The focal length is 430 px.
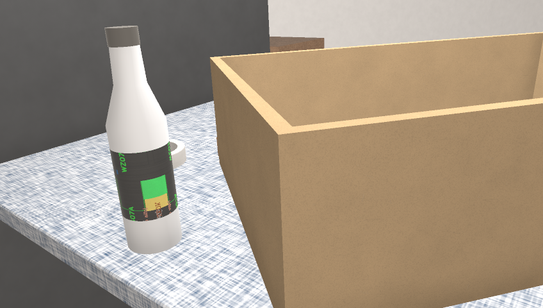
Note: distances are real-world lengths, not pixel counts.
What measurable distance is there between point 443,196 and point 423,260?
0.056 metres

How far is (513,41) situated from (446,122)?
559 mm

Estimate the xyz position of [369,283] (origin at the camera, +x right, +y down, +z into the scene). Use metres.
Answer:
(0.076, 0.101, 0.331)

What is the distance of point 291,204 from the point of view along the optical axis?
29.0 centimetres

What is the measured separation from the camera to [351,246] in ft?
1.030

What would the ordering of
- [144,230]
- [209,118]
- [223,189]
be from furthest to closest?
[209,118] → [223,189] → [144,230]

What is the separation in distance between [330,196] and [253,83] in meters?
0.388

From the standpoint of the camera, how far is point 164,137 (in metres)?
0.431

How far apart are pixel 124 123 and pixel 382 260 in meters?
0.264

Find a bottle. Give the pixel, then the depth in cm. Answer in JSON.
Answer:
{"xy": [140, 149], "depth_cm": 41.4}

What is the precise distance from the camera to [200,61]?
1056mm

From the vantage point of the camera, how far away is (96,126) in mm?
867

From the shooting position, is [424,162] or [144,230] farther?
[144,230]

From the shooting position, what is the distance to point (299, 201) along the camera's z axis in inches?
11.44

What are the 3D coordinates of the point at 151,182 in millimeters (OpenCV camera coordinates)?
(-121, 29, 429)

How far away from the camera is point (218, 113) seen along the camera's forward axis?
61.0 centimetres

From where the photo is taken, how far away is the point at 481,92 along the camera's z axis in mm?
757

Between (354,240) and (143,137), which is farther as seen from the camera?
(143,137)
